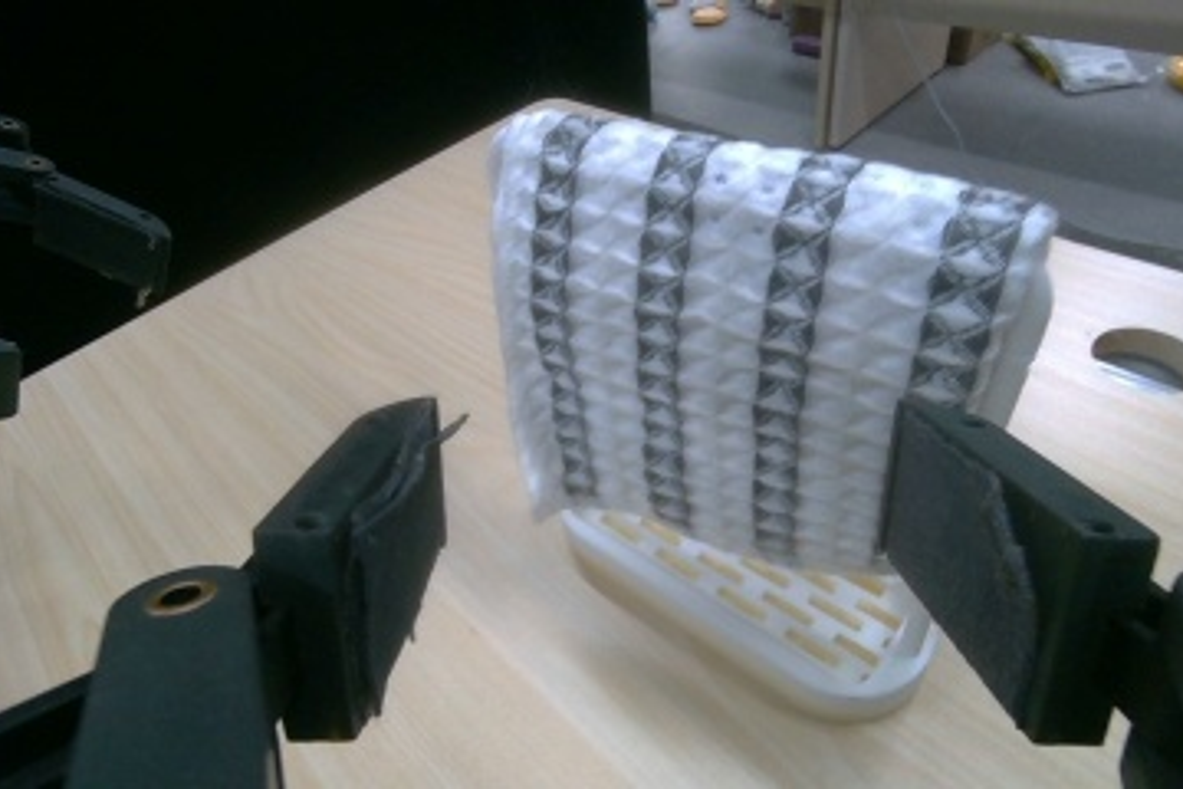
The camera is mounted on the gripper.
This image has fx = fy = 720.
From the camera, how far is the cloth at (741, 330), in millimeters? 179 mm
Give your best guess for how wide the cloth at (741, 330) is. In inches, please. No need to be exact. 6 in
